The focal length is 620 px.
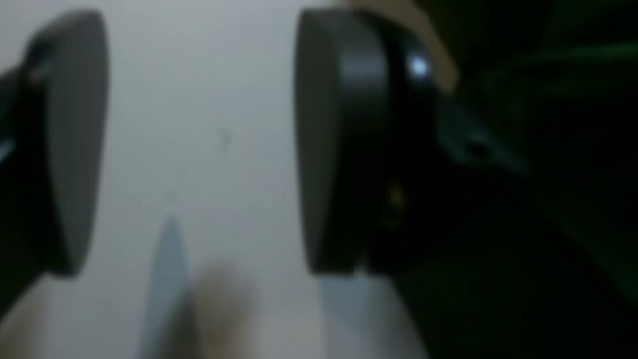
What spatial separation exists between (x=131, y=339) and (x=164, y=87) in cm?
5.5

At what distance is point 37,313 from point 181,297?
3.2cm

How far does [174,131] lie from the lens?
0.436ft

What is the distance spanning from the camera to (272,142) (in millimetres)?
134

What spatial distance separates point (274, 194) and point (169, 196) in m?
0.023

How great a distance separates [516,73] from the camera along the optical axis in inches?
4.95

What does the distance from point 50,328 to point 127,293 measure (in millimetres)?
19

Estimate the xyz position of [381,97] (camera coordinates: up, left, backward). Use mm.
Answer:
(10, -7, -78)

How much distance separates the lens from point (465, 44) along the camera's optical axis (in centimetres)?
13.2

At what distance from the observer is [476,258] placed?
78 millimetres

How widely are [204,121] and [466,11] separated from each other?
6.0cm

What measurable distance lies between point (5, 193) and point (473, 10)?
3.84 inches

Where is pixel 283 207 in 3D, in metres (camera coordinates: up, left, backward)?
(-0.006, 0.008, -0.134)

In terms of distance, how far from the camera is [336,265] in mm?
90

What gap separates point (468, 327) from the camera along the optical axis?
3.24 inches

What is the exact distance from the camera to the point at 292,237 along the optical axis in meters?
0.134

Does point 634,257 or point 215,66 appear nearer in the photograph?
point 634,257

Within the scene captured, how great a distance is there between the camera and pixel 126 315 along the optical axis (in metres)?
0.132

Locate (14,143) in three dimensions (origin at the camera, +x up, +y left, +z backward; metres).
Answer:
(0.004, 0.039, -0.074)
